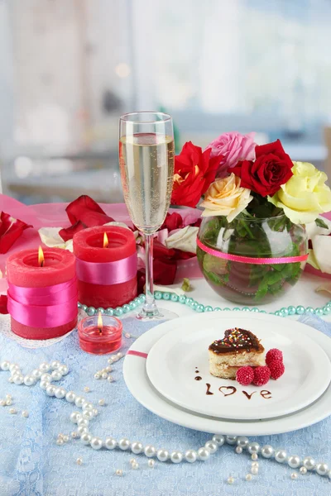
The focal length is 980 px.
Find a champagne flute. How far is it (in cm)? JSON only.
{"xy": [147, 184], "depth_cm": 97.2}
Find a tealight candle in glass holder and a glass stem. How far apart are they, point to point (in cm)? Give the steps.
Tealight candle in glass holder: at (100, 334), depth ≈ 98.8 cm
Glass stem: at (149, 277), depth ≈ 104.7 cm
Offset across the image ≈ 7.4 cm
Depth offset = 104.7 - 98.8 = 5.9 cm
Total distance = √(offset across the image² + depth offset²) = √(7.4² + 5.9²) = 9.5 cm
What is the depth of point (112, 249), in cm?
104.7
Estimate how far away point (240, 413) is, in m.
0.82
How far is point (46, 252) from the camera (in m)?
1.04
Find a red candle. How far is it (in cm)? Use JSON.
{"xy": [42, 293], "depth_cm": 98.7}
